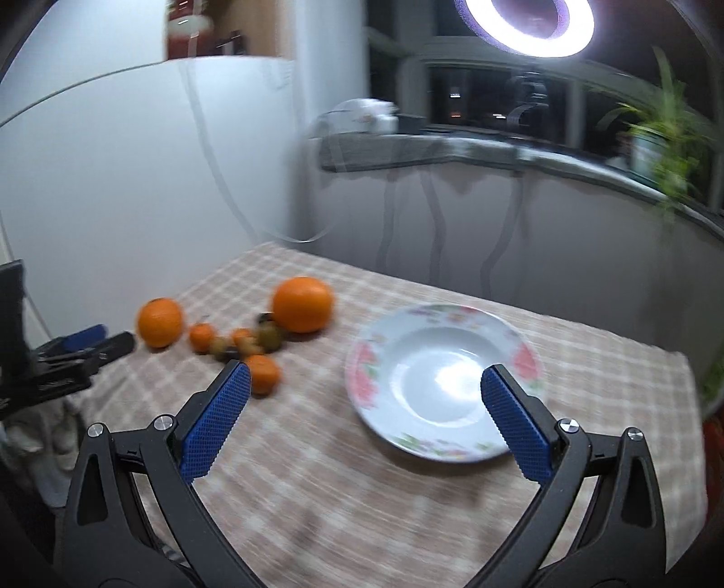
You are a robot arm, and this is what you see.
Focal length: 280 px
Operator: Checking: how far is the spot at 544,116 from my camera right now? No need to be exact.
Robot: 37 centimeters
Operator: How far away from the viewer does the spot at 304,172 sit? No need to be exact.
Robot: 61 centimeters
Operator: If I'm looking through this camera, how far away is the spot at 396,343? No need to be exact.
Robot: 27 centimeters
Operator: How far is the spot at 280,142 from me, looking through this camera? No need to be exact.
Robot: 52 centimeters
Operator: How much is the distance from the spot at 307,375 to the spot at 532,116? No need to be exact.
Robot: 55 centimeters
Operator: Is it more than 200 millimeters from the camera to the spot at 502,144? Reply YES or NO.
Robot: YES
